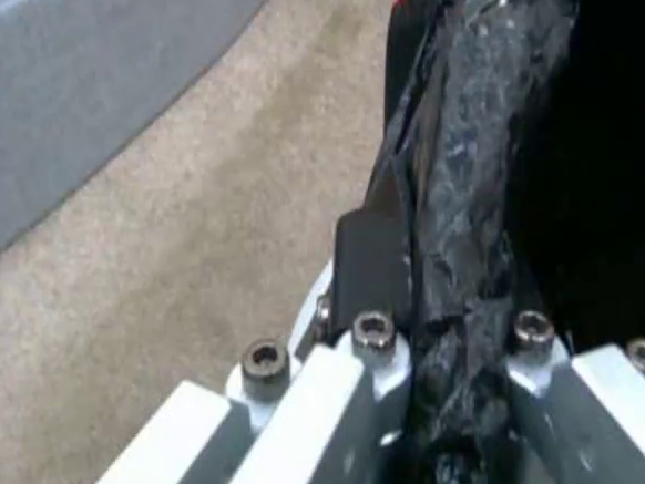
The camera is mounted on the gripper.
- Distance of the spot at pixel <367, 134> from the lens?
- 62.5 cm
- Distance of the spot at pixel <61, 129> from the lens?
- 51.1 cm
- Distance of the spot at pixel <132, 335> from the lens?
- 50.0 cm
- Distance of the spot at pixel <295, 26> from the lens?
- 69.8 cm
- Distance of the spot at pixel <64, 327> from the lens?
- 49.9 cm
- Distance of the spot at pixel <96, 327> from the lens?
- 50.1 cm
- What distance is the spot at pixel <236, 166> from the camera at?
- 59.2 cm
- How far is the spot at pixel <367, 134> located from the spot at pixel <132, 335>?
- 29.8 cm
